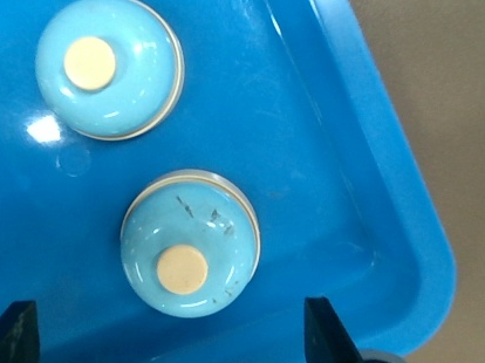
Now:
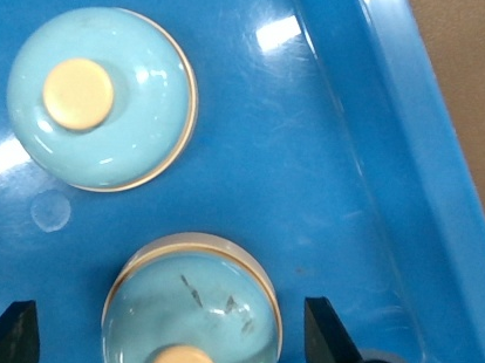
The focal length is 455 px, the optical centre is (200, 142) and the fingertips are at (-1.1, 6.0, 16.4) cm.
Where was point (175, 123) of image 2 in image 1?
[165, 82]
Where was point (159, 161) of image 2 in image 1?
[155, 112]
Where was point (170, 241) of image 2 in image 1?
[168, 176]
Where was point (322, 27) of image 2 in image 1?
[278, 0]
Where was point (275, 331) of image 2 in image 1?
[252, 237]
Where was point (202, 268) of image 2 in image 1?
[192, 191]
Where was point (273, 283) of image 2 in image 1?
[253, 206]
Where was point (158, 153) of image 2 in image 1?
[154, 107]
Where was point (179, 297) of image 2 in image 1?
[176, 212]
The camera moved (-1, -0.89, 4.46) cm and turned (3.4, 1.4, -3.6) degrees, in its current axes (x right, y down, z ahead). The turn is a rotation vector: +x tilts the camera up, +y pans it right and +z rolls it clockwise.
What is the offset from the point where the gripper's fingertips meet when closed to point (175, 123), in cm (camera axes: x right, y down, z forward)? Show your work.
In image 1: (165, 82)
Lens distortion: small
With the camera's turn undone = (165, 82) rotated by (-3.4, -1.4, 3.6) degrees = (157, 107)
Parallax in x = 157 - 175 = -18 px
Pixels from centre = 157 - 200 = -43 px
Depth = (focal length * move right - pixels from centre * move ahead) / parallax = (455 * (-1) - (-43) * 4.46) / (-18) = (-455 - (-191.78)) / (-18) = -263.22 / (-18) = 14.6 cm
Right of the camera = (x - centre x) * depth / focal length = (175 - 200) * 14.6 / 455 = -0.8 cm
Down from the camera = (y - centre y) * depth / focal length = (123 - 142) * 14.6 / 455 = -0.6 cm
Offset = (right, down, depth) - fingertips = (-0.8, -0.6, 14.6) - (-1.1, 6.0, 16.4) = (0.3, -6.6, -1.8) cm
Would closing now pinch that exact spot? no
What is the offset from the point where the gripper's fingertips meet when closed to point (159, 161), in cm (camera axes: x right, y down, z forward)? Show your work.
In image 1: (155, 112)
Lens distortion: small
With the camera's turn undone = (155, 112) rotated by (-3.4, -1.4, 3.6) degrees = (145, 136)
Parallax in y = 136 - 161 = -25 px
Pixels from centre = 136 - 142 = -6 px
Depth = (focal length * move down - pixels from centre * move ahead) / parallax = (455 * (-0.89) - (-6) * 4.46) / (-25) = (-404.95 - (-26.76)) / (-25) = -378.19 / (-25) = 15.1 cm
Right of the camera = (x - centre x) * depth / focal length = (159 - 200) * 15.1 / 455 = -1.4 cm
Down from the camera = (y - centre y) * depth / focal length = (161 - 142) * 15.1 / 455 = 0.6 cm
Offset = (right, down, depth) - fingertips = (-1.4, 0.6, 15.1) - (-1.1, 6.0, 16.4) = (-0.3, -5.4, -1.3) cm
Would closing now pinch that exact spot? no
